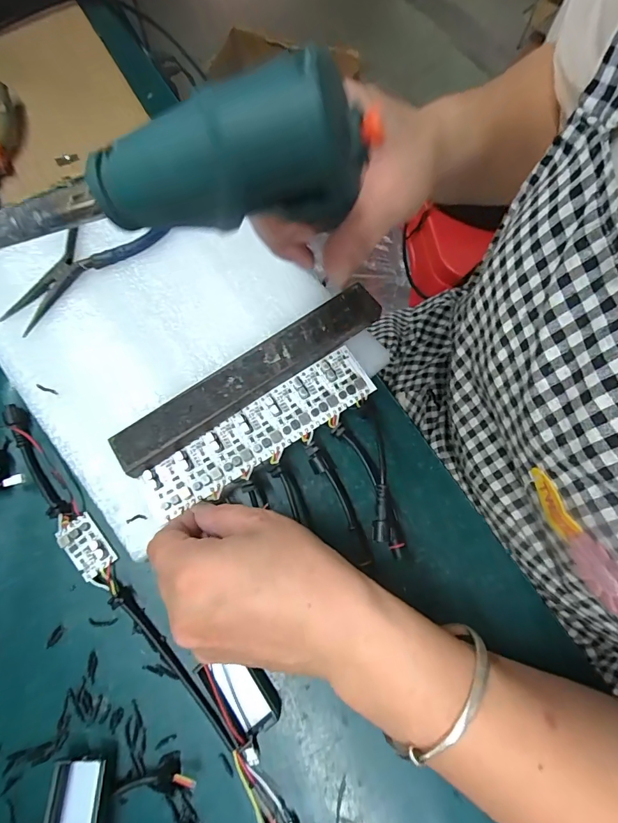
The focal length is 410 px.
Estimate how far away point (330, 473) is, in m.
0.273
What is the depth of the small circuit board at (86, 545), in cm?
27.3
